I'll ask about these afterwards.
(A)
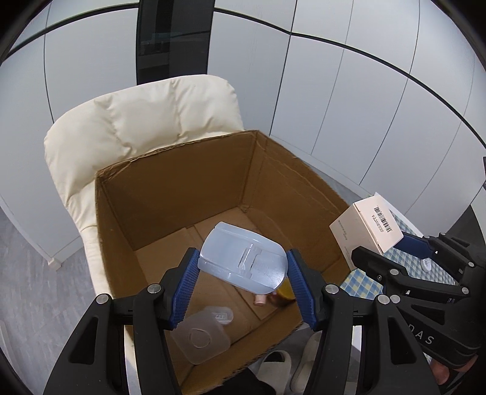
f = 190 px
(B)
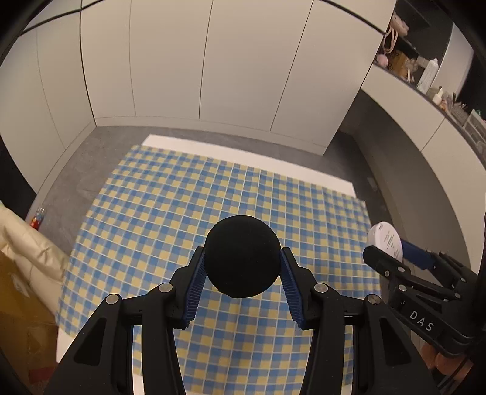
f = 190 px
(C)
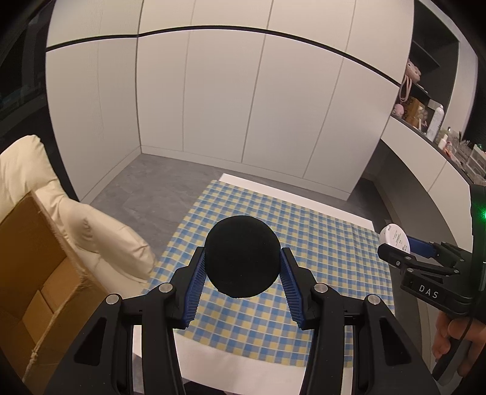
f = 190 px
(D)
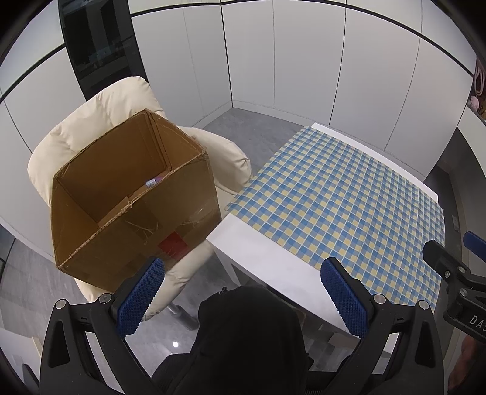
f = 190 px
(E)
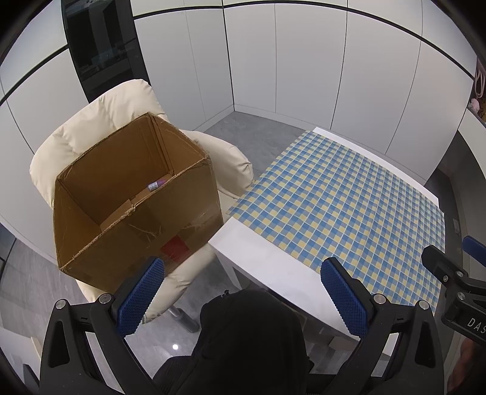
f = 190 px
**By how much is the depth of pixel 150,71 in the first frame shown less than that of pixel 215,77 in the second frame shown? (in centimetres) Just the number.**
29.8

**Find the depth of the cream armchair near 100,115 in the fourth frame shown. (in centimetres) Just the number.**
42.1

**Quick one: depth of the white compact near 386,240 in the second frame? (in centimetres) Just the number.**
14.3

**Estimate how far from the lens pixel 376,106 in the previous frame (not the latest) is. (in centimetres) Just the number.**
85.1

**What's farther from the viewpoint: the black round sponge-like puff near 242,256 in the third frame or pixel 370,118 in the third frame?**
pixel 370,118 in the third frame

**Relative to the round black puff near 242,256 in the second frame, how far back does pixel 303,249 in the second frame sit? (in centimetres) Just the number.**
20.1

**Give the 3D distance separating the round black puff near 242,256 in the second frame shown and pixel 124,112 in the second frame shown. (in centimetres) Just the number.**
139.9

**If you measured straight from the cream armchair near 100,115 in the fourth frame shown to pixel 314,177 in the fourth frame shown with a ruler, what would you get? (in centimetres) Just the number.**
67.5

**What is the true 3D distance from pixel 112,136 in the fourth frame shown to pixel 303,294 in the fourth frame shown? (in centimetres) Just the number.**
53.2

